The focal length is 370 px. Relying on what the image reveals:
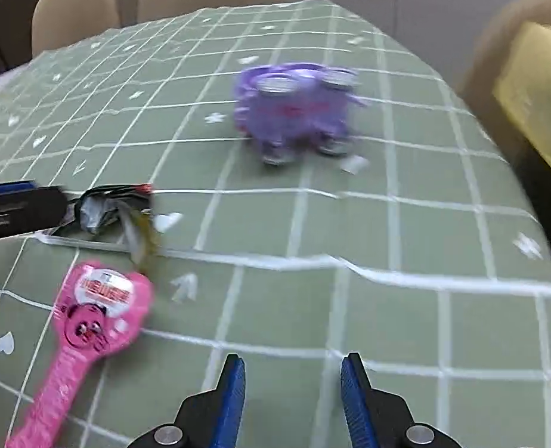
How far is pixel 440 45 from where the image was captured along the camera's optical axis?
0.97 meters

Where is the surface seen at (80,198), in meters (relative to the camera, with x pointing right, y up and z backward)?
(-0.110, 0.017, -0.188)

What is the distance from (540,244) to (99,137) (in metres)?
0.31

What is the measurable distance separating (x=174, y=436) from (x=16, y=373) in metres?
0.14

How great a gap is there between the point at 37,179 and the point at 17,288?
0.11 m

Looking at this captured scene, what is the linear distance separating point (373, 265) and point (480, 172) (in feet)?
0.32

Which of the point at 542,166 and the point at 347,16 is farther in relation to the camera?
the point at 347,16

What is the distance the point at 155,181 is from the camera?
22.0 centimetres

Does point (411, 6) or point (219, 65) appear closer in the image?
point (219, 65)

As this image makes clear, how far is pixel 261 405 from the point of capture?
126 millimetres

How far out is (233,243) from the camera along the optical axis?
0.586 feet

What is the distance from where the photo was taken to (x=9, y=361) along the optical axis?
148 mm

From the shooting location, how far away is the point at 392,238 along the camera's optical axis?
0.556 feet

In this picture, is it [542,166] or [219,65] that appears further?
[219,65]

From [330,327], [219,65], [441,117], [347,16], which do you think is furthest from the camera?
[347,16]

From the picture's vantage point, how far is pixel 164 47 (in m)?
0.39

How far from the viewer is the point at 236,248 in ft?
0.58

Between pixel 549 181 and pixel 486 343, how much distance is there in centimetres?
12.5

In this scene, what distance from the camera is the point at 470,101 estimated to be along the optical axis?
381 mm

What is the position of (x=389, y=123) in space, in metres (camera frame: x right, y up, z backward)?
(0.074, 0.068, -0.231)

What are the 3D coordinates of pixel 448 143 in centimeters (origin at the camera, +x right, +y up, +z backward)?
(10.8, 5.4, -21.3)

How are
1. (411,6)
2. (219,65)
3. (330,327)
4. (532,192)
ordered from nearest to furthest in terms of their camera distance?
(330,327) < (532,192) < (219,65) < (411,6)

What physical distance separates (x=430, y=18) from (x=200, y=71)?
3.045ft
